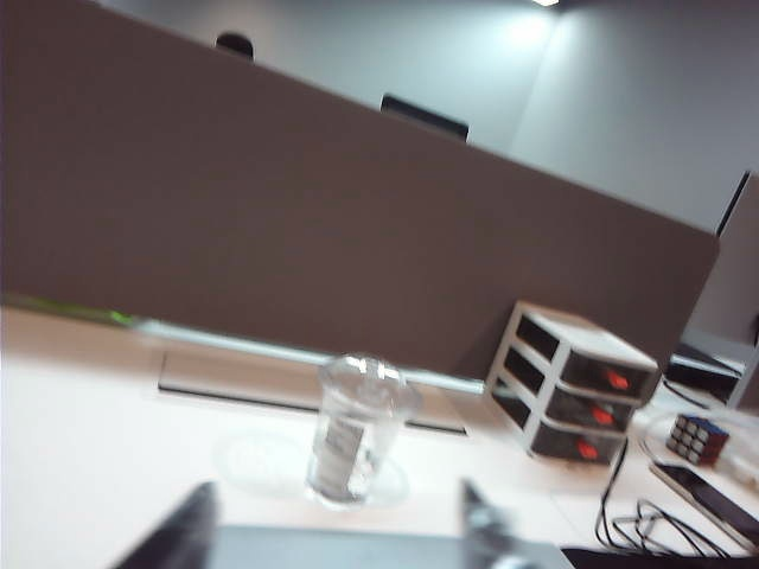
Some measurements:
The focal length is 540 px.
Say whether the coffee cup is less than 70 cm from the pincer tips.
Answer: Yes
